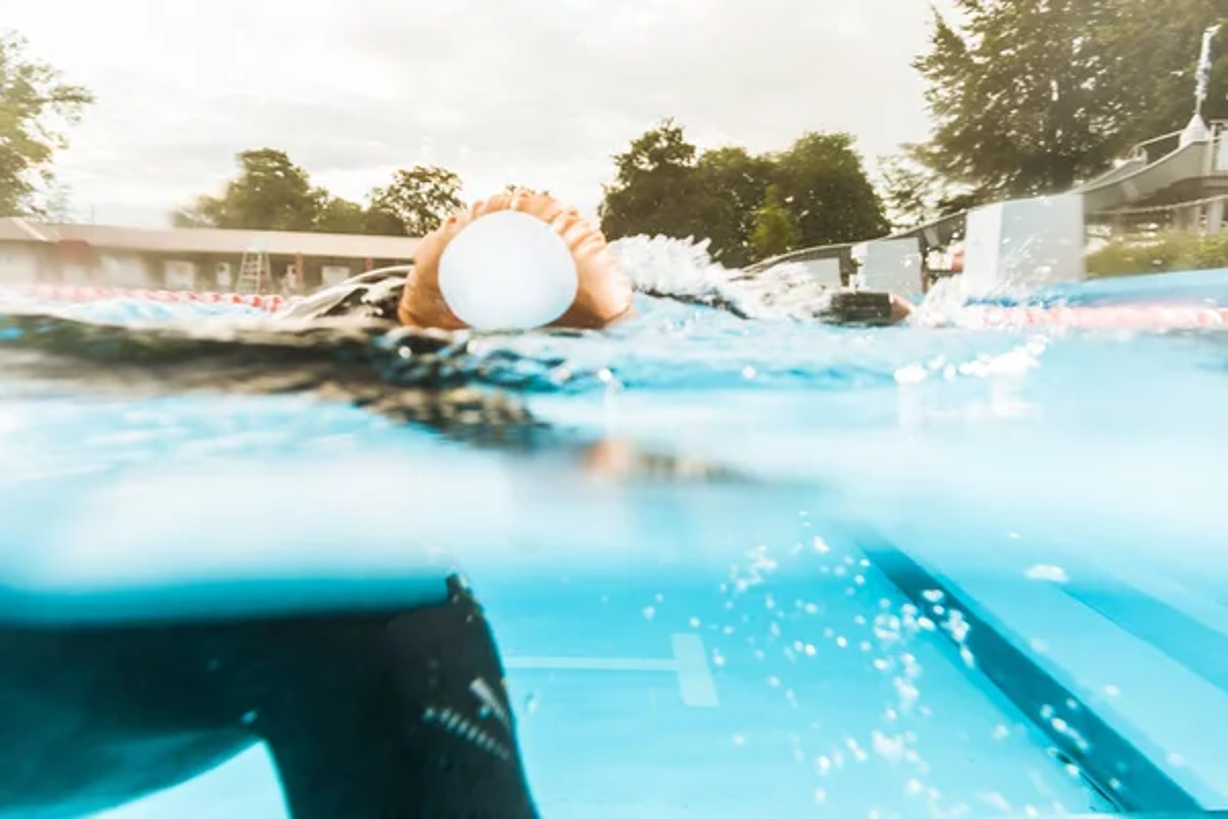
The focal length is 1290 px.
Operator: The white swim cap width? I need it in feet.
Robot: 0.5 feet.
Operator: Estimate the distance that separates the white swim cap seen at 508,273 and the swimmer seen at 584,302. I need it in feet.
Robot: 0.3 feet.
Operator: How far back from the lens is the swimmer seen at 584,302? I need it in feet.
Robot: 5.2 feet.
